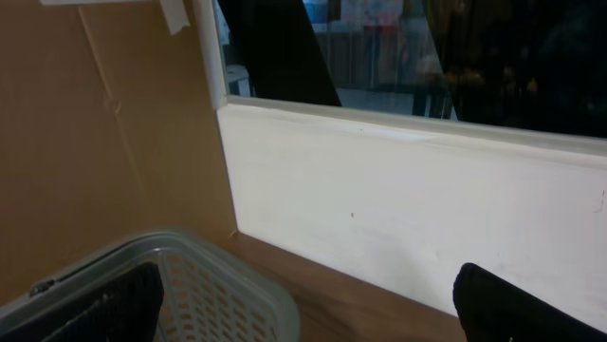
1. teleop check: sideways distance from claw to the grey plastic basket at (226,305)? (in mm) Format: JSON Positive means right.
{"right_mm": -105}
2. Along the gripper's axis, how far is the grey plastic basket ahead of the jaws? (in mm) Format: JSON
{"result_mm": 215}
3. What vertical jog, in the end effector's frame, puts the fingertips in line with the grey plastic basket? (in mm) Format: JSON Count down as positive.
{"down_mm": 265}
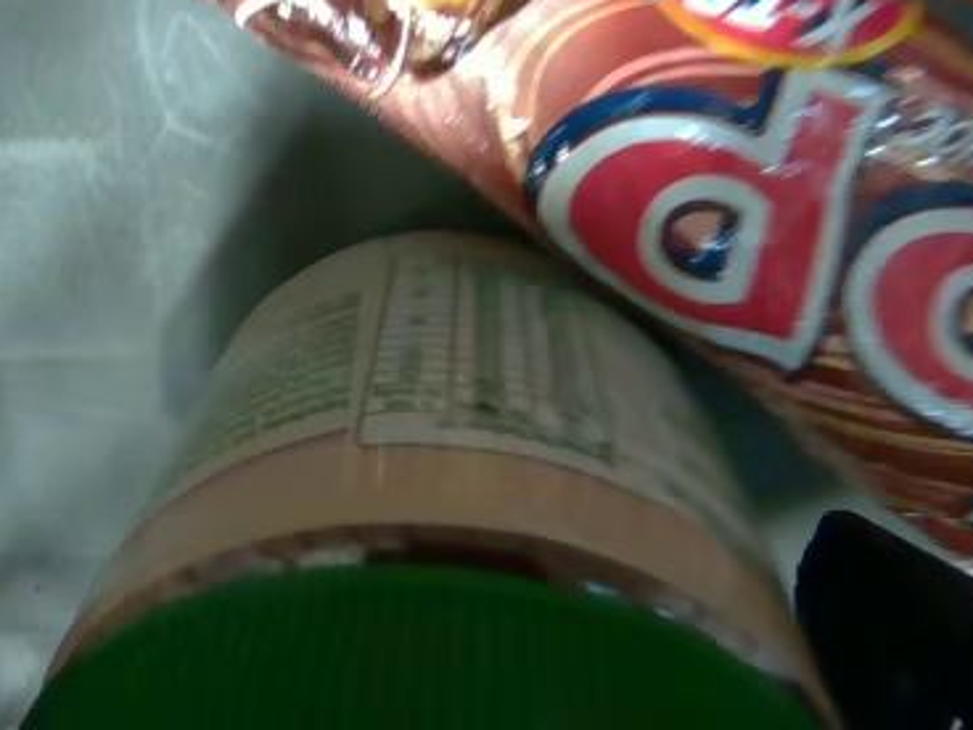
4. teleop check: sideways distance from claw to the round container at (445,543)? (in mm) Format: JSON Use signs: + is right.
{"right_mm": 5}
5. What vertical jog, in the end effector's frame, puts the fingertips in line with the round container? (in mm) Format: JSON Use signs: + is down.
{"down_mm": -30}
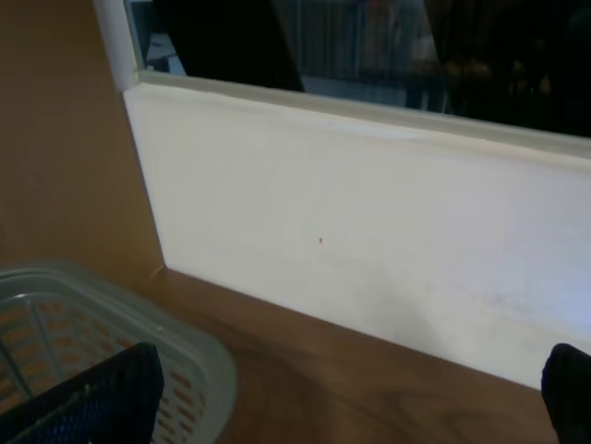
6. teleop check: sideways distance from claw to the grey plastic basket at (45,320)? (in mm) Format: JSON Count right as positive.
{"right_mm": -306}
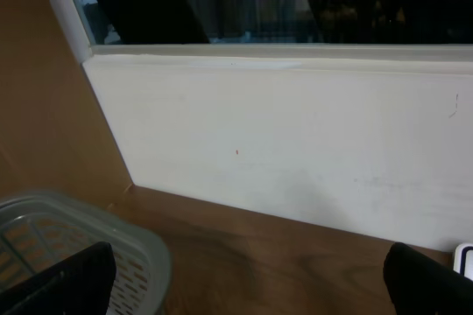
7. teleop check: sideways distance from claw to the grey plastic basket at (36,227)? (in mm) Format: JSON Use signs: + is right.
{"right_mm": -292}
